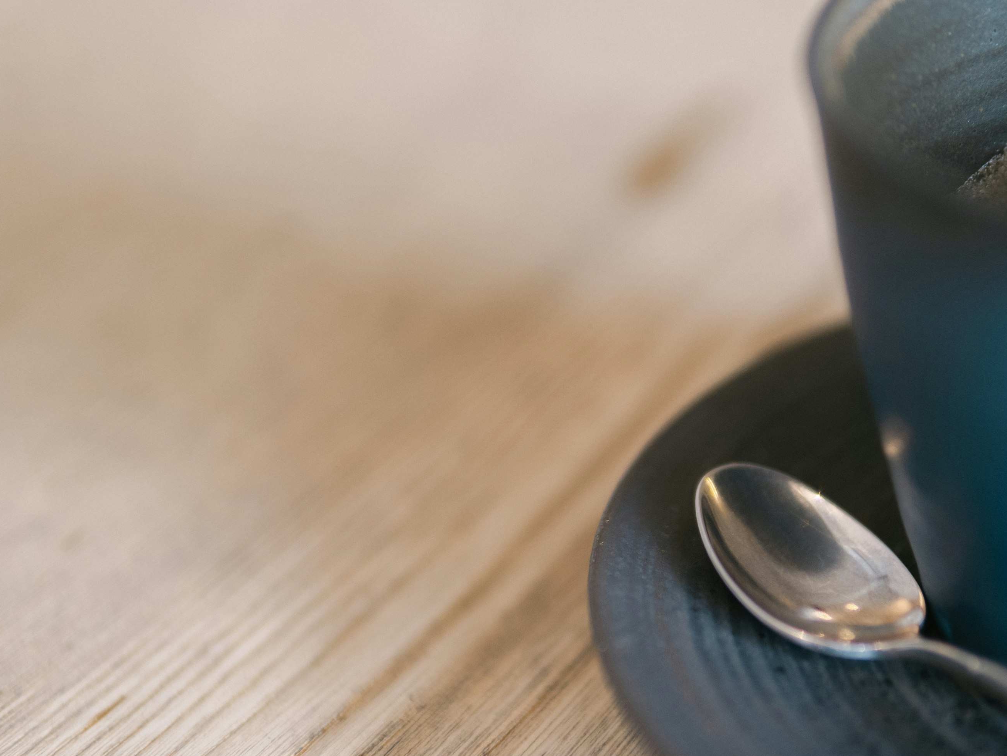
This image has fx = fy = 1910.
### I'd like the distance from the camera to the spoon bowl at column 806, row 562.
Approximately 26.4cm.

